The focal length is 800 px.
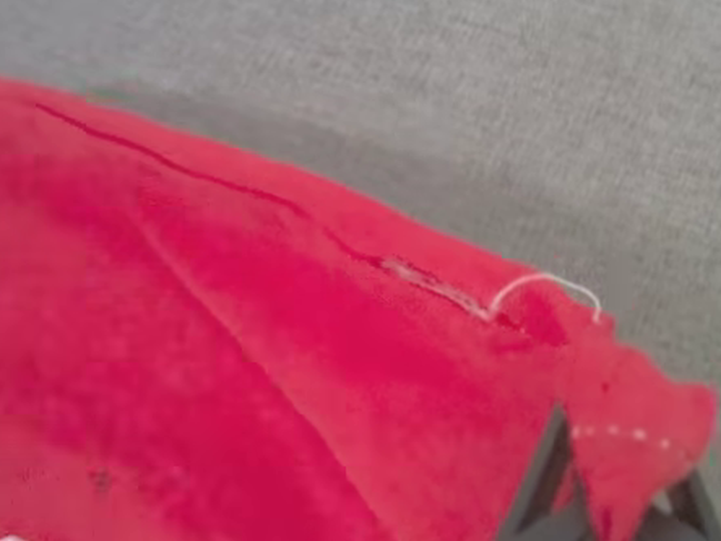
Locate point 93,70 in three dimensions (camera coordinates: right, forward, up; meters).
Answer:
(-0.072, 0.254, 0.056)

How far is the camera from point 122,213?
0.223 metres

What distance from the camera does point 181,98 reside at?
0.242 m

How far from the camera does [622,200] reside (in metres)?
0.193

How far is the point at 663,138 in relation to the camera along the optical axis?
0.196 m

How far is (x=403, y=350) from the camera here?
18.5cm

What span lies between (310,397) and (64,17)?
14.6 centimetres

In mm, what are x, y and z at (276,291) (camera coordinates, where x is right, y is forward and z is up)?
(-18, 201, -5)

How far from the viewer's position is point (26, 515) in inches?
8.08

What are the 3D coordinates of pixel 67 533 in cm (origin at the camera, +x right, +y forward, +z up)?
(-6.2, 20.0, -5.8)

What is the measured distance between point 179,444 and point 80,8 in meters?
0.139

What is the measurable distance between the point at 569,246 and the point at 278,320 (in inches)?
2.78

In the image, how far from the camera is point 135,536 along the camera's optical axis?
0.195 metres

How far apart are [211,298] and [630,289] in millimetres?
100

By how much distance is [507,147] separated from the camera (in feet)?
0.683

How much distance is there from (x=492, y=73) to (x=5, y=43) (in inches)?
5.67

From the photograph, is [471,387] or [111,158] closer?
[471,387]

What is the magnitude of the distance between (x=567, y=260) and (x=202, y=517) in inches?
3.93

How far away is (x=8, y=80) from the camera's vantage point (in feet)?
0.832
